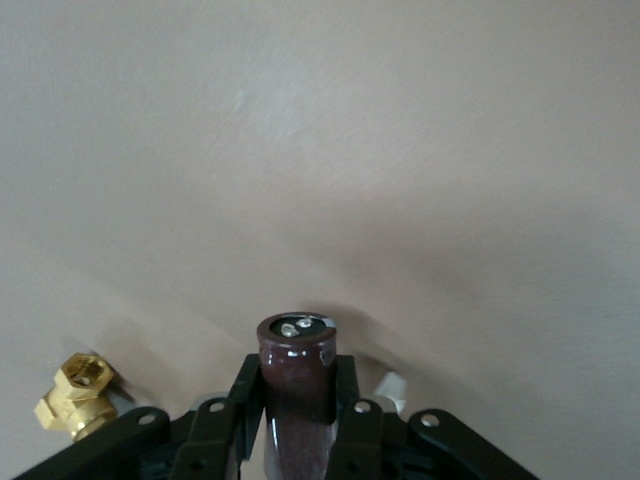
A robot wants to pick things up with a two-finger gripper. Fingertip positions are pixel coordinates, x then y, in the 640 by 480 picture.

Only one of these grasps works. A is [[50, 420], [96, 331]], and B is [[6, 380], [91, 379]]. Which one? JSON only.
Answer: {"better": "A", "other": "finger_hits_object"}

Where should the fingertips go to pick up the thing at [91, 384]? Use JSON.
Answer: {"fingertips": [[59, 340], [119, 433]]}

